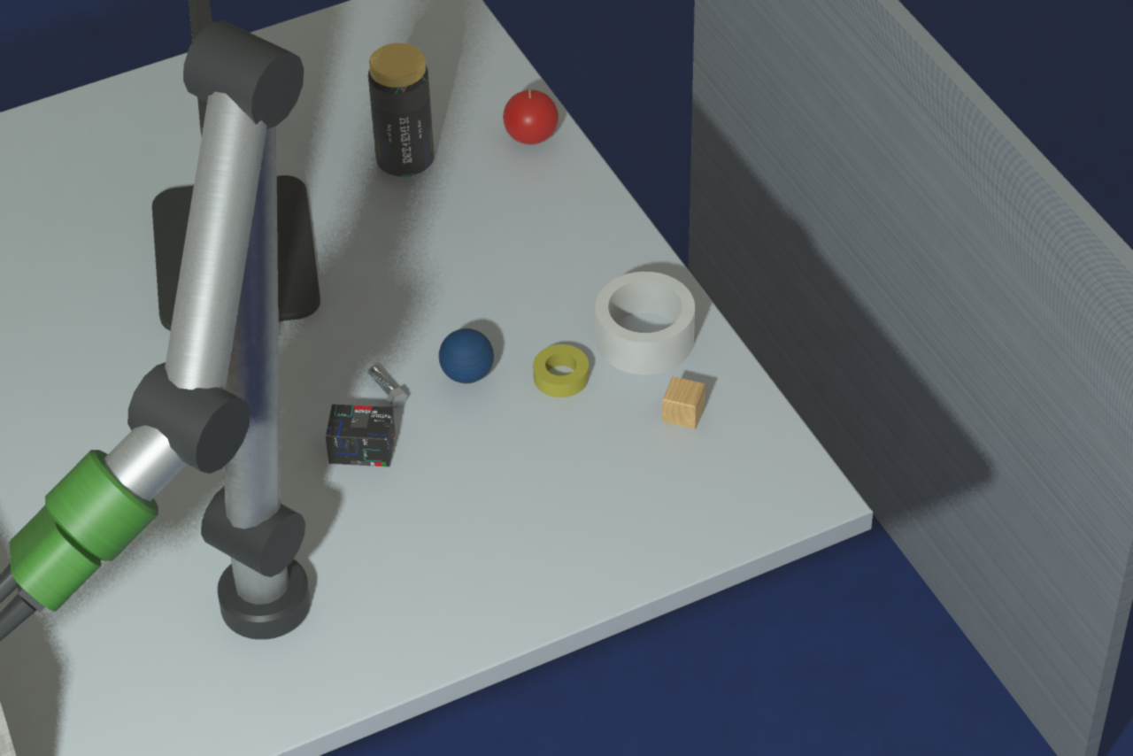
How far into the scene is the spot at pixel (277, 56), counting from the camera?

6.7 feet

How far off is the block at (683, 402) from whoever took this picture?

8.6 feet

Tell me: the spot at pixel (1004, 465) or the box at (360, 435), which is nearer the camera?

the box at (360, 435)

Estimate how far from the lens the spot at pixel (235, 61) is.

6.7 feet

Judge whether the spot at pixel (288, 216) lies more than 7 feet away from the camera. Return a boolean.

true

